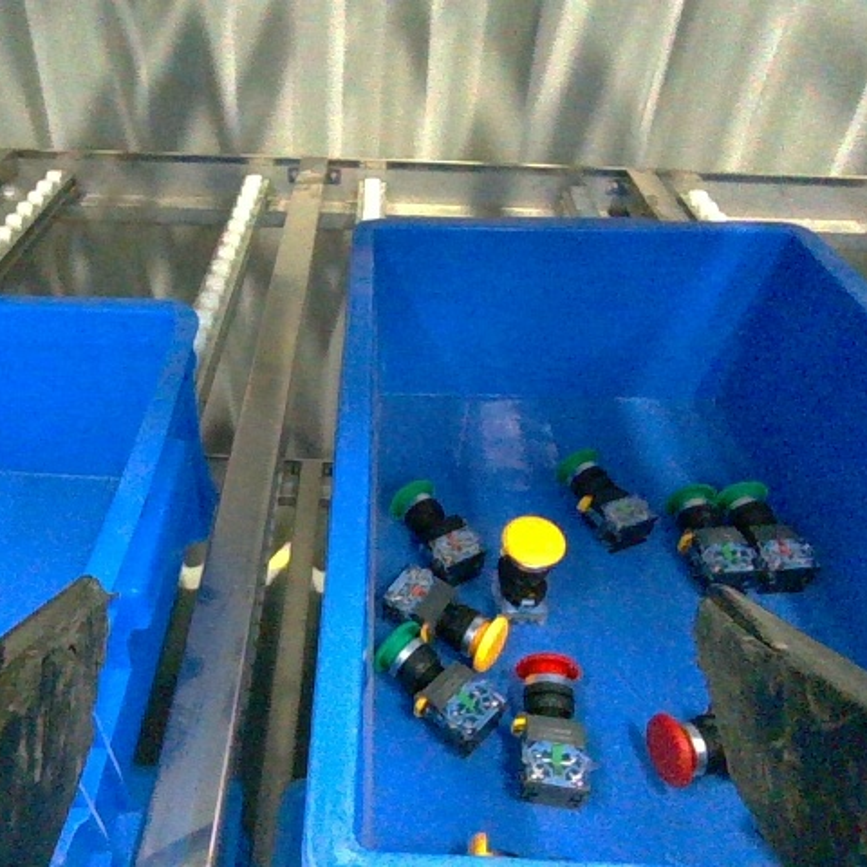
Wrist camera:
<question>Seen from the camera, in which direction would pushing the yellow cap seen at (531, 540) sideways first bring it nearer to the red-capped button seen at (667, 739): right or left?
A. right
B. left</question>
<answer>A. right</answer>
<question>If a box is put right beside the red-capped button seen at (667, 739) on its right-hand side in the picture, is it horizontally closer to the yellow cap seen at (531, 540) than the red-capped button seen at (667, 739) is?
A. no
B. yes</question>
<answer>A. no</answer>
